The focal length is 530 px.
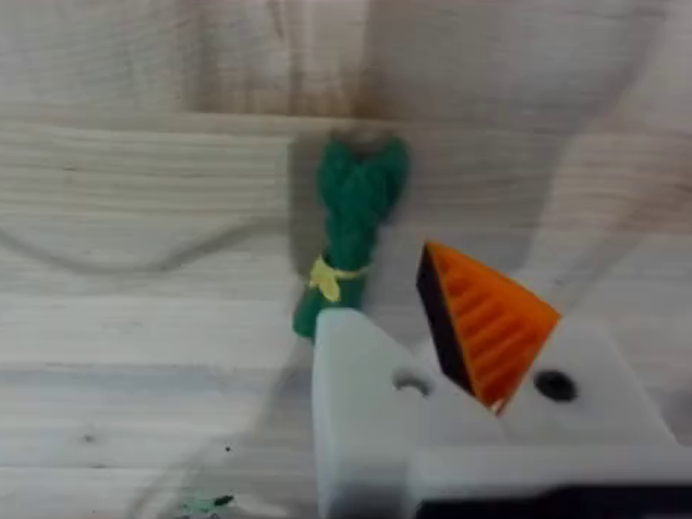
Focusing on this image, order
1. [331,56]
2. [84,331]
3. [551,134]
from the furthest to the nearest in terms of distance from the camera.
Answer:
[84,331] → [551,134] → [331,56]

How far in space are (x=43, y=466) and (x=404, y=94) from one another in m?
0.274

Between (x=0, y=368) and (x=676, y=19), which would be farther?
(x=0, y=368)

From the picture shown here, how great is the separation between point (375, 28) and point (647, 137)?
116 mm

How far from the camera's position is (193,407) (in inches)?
10.78

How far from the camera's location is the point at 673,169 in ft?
0.756

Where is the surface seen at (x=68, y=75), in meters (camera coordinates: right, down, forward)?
(-0.101, -0.067, 0.187)

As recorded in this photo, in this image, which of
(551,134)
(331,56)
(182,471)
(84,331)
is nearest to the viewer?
(331,56)

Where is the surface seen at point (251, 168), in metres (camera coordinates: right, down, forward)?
(-0.038, -0.037, 0.213)

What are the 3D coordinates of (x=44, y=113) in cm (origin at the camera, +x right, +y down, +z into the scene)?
(-11.4, -5.5, 19.3)

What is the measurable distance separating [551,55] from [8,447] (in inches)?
12.66

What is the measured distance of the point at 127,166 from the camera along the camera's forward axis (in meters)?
0.207

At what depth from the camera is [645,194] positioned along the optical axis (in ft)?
0.771

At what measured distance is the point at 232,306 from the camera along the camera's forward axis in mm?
245

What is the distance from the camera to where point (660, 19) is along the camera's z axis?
0.199m

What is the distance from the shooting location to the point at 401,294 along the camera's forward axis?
0.250 metres

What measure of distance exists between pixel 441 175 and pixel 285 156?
0.064 metres

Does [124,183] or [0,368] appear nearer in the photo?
[124,183]

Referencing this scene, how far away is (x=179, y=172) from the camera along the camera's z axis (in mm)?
210

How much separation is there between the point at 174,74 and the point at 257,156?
1.70 inches

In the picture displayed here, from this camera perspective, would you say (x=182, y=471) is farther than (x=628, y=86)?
Yes

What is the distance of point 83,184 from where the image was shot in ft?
0.684

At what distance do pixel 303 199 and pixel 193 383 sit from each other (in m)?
0.115
